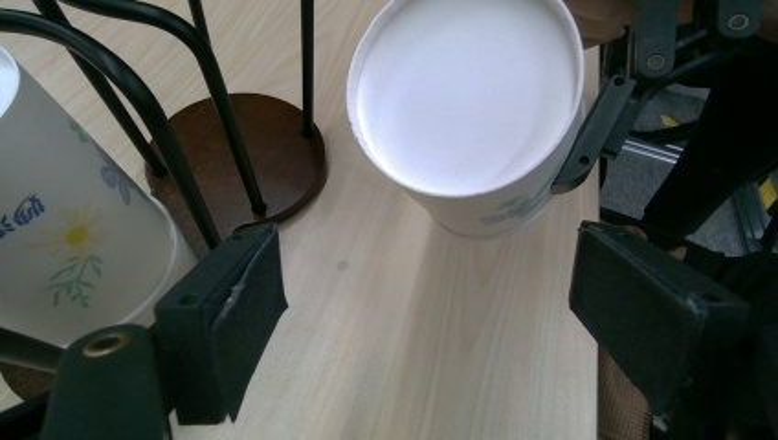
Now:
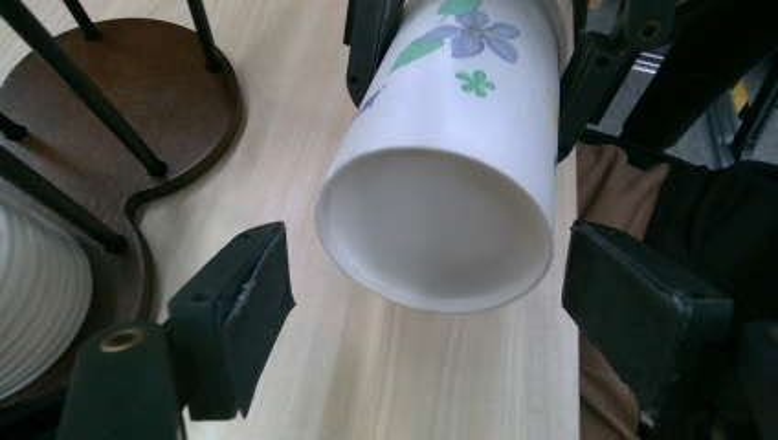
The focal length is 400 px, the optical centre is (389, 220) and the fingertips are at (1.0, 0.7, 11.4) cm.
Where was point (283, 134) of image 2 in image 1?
[355, 191]
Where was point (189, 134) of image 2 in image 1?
[285, 183]
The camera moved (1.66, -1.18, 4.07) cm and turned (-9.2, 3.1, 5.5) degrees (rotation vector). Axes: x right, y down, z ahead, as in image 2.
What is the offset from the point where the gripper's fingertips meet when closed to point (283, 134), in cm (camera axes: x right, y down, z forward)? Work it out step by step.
Match in image 1: (355, 191)
Lens distortion: small
Without the rotation = (355, 191) rotated by (9.2, -3.1, -5.5) degrees = (326, 129)
Parallax in x = 326 − 283 = 43 px
Pixels from centre = 326 − 389 = -63 px
Depth = (focal length × move right − pixels from centre × move ahead) ÷ parallax = (400 × 1.66 − (-63) × 4.07) ÷ 43 = (664 − (-256.41)) ÷ 43 = 920.41 ÷ 43 = 21.4 cm
Right of the camera = (x − centre x) × depth ÷ focal length = (283 − 389) × 21.4 ÷ 400 = -5.7 cm
Down from the camera = (y − centre y) × depth ÷ focal length = (134 − 220) × 21.4 ÷ 400 = -4.6 cm
From the fingertips = (right, down, depth) − fingertips = (-5.7, -4.6, 21.4) − (1.0, 0.7, 11.4) = (-6.7, -5.3, 10.0) cm
Between the fingers? no
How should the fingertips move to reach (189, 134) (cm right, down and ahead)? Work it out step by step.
Match in image 1: (285, 183)
Lens distortion: small
Without the rotation = (285, 183) rotated by (9.2, -3.1, -5.5) degrees = (252, 127)
Parallax in x = 252 − 189 = 63 px
Pixels from centre = 252 − 389 = -137 px
Depth = (focal length × move right − pixels from centre × move ahead) ÷ parallax = (400 × 1.66 − (-137) × 4.07) ÷ 63 = (664 − (-557.59)) ÷ 63 = 1221.59 ÷ 63 = 19.4 cm
Right of the camera = (x − centre x) × depth ÷ focal length = (189 − 389) × 19.4 ÷ 400 = -9.7 cm
Down from the camera = (y − centre y) × depth ÷ focal length = (134 − 220) × 19.4 ÷ 400 = -4.2 cm
From the fingertips = (right, down, depth) − fingertips = (-9.7, -4.2, 19.4) − (1.0, 0.7, 11.4) = (-10.7, -4.9, 8.0) cm
Between the fingers? no
